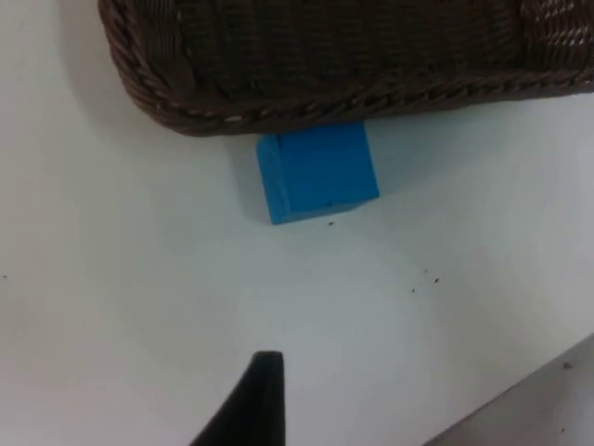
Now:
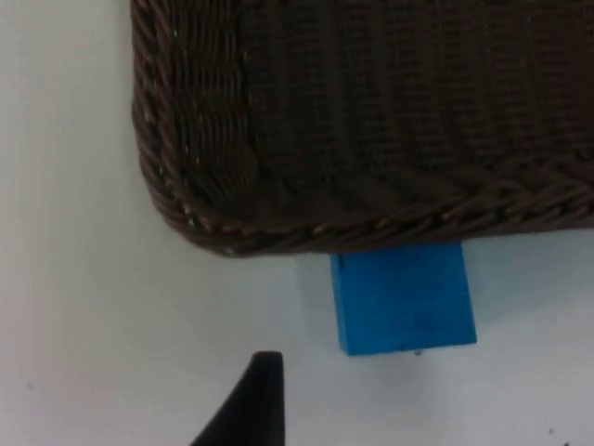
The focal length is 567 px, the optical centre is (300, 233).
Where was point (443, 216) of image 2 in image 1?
[352, 101]
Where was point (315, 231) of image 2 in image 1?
[262, 114]
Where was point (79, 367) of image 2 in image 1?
[45, 253]
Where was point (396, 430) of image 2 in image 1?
[316, 279]
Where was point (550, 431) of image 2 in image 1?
[425, 271]
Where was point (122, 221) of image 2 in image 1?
[69, 125]
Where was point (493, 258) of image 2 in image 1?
[375, 148]
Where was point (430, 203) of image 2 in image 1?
[342, 91]
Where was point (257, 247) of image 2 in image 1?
[218, 127]
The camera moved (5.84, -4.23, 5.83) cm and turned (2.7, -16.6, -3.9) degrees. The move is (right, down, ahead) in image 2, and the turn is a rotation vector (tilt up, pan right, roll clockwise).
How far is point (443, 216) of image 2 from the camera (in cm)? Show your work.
Same point in image 1: (352, 101)
Lens distortion: small
Corrected for the turn = (352, 101) rotated by (-2.7, 16.6, 3.9) degrees = (535, 130)
Disparity in x = 535 − 443 = 92 px
Pixels from centre = 535 − 300 = 235 px
Depth = (focal length × move right − pixels from centre × move ahead) ÷ disparity = (567 × 5.84 − 235 × 5.83) ÷ 92 = (3311.28 − 1370.05) ÷ 92 = 1941.23 ÷ 92 = 21.1 cm
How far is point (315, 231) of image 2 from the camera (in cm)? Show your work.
Same point in image 1: (262, 114)
Lens distortion: small
Corrected for the turn = (262, 114) rotated by (-2.7, 16.6, 3.9) degrees = (435, 143)
Disparity in x = 435 − 315 = 120 px
Pixels from centre = 435 − 300 = 135 px
Depth = (focal length × move right − pixels from centre × move ahead) ÷ disparity = (567 × 5.84 − 135 × 5.83) ÷ 120 = (3311.28 − 787.05) ÷ 120 = 2524.23 ÷ 120 = 21.0 cm
